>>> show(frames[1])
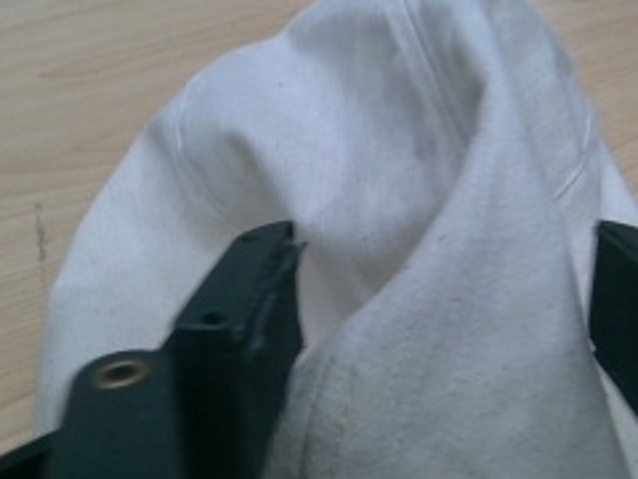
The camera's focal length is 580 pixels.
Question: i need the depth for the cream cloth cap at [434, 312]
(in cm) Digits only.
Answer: 8.8

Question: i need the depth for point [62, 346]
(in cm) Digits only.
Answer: 18.0

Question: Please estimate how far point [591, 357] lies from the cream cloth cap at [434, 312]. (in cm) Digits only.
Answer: 2.8

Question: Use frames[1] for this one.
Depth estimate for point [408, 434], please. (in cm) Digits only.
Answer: 8.4

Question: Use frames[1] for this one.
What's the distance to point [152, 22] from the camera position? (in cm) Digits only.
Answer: 30.6

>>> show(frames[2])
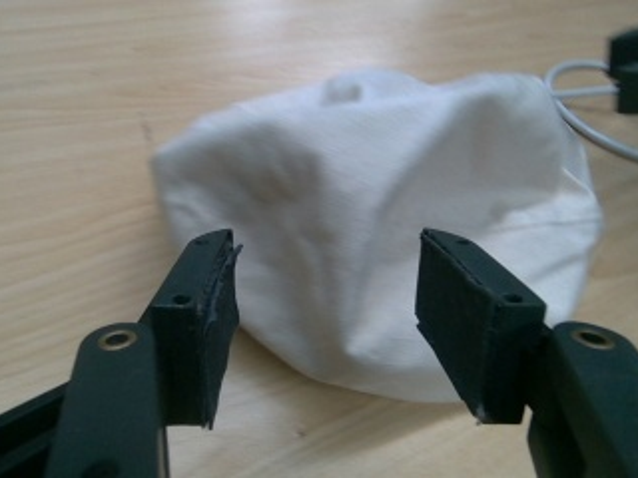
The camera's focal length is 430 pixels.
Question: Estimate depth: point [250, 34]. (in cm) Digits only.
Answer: 35.5

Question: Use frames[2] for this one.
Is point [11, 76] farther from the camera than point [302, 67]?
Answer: No

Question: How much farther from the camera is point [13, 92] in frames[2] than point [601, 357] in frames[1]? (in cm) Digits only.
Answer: 17.7

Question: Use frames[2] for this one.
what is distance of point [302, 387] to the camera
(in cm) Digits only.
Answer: 18.4

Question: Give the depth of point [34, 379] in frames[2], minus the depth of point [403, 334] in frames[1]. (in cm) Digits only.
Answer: 7.8

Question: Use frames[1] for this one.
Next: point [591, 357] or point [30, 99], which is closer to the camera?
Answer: point [591, 357]

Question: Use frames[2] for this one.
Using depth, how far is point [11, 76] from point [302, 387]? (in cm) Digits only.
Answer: 28.1

